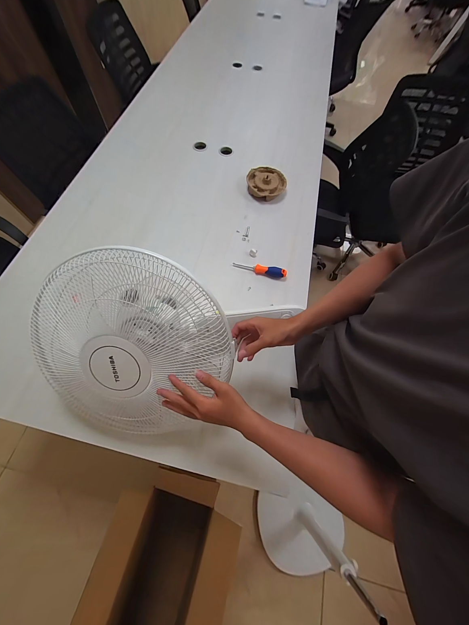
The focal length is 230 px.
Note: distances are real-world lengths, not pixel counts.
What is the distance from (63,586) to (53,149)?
1977mm

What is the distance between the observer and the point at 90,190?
1014 millimetres

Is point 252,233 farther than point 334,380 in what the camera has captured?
Yes

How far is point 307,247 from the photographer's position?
89.5 centimetres

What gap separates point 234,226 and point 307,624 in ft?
6.405

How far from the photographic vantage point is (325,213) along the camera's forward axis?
1.010 metres

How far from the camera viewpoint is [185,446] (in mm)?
612

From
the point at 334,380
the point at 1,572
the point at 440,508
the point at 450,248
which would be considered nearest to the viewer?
the point at 440,508

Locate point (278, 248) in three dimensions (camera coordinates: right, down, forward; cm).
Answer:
(16.4, -24.5, 86.7)

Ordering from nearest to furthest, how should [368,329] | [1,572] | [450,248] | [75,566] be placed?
[450,248] < [368,329] < [1,572] < [75,566]

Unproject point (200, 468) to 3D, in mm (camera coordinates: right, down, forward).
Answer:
(-85, 378, 587)

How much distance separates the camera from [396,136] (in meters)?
1.099

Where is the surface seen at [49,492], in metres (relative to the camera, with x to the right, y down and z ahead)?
(-0.849, 0.820, 1.089)

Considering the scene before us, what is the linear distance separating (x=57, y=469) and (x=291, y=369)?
126.5 centimetres

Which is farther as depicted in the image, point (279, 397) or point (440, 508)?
point (279, 397)

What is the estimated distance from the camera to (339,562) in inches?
30.91

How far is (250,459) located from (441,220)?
25.02 inches

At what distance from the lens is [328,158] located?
1.207 metres

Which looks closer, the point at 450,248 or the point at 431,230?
the point at 450,248

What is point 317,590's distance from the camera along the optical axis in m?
1.330

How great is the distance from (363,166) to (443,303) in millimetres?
1336

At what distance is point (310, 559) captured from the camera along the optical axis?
1052 millimetres

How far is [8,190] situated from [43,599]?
2084 millimetres
